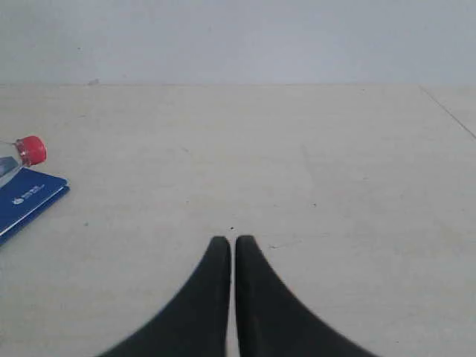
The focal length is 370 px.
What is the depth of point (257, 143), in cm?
50.5
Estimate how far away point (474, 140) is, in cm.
52.0
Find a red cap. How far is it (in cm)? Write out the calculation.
Pixel: (32, 149)
Edge pixels: (26, 137), (39, 163)
Span in pixels = √((39 − 26)² + (163 − 137)²) = 29 px
Physical span ≈ 3.2 cm
Depth = focal length × physical span / span in pixels = 370 × 3.2 / 29 = 40.8 cm
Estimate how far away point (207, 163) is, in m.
0.46
